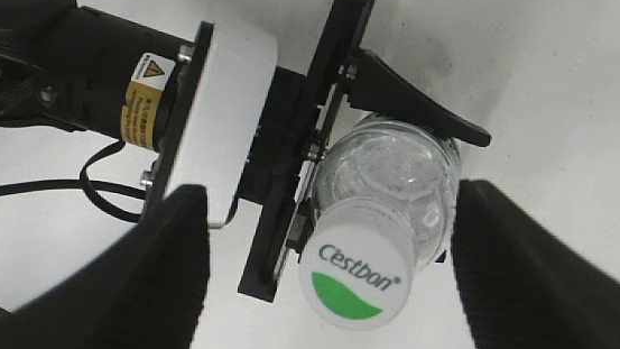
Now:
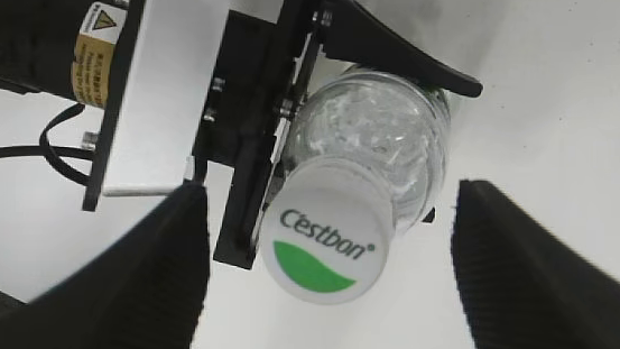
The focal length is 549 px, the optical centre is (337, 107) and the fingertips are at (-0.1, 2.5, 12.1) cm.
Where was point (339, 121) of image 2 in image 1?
[364, 166]
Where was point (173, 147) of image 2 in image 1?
[221, 186]
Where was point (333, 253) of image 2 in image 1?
[364, 284]
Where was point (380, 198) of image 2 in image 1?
[403, 237]
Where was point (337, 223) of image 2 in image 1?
[367, 257]
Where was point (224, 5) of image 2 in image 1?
[272, 63]
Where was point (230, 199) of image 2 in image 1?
[257, 234]
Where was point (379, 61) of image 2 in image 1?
[398, 111]
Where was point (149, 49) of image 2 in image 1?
[208, 100]
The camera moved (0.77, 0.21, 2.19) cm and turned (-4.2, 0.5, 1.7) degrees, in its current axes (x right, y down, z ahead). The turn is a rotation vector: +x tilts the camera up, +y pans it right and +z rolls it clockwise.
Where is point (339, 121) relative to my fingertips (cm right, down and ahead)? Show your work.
Same point in image 1: (364, 166)
Lens distortion: small
Without the rotation = (364, 166) rotated by (4.2, -0.5, -1.7) degrees = (360, 125)
Parallax in x = 360 - 339 = 21 px
Pixels from centre = 360 - 337 = 23 px
Depth = (focal length * move right - pixels from centre * move ahead) / parallax = (549 * 0.77 - 23 * 2.19) / 21 = (422.73 - 50.37) / 21 = 372.36 / 21 = 17.7 cm
Right of the camera = (x - centre x) * depth / focal length = (339 - 337) * 17.7 / 549 = 0.1 cm
Down from the camera = (y - centre y) * depth / focal length = (121 - 107) * 17.7 / 549 = 0.5 cm
Offset = (right, down, depth) - fingertips = (0.1, 0.5, 17.7) - (-0.1, 2.5, 12.1) = (0.2, -2.0, 5.6) cm
Between the fingers? no
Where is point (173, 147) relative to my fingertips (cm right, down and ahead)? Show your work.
Same point in image 1: (221, 186)
Lens distortion: small
Without the rotation = (221, 186) rotated by (4.2, -0.5, -1.7) degrees = (219, 149)
Parallax in x = 219 - 173 = 46 px
Pixels from centre = 219 - 337 = -118 px
Depth = (focal length * move right - pixels from centre * move ahead) / parallax = (549 * 0.77 - (-118) * 2.19) / 46 = (422.73 - (-258.42)) / 46 = 681.15 / 46 = 14.8 cm
Right of the camera = (x - centre x) * depth / focal length = (173 - 337) * 14.8 / 549 = -4.4 cm
Down from the camera = (y - centre y) * depth / focal length = (147 - 107) * 14.8 / 549 = 1.1 cm
Offset = (right, down, depth) - fingertips = (-4.4, 1.1, 14.8) - (-0.1, 2.5, 12.1) = (-4.3, -1.4, 2.7) cm
Between the fingers? no
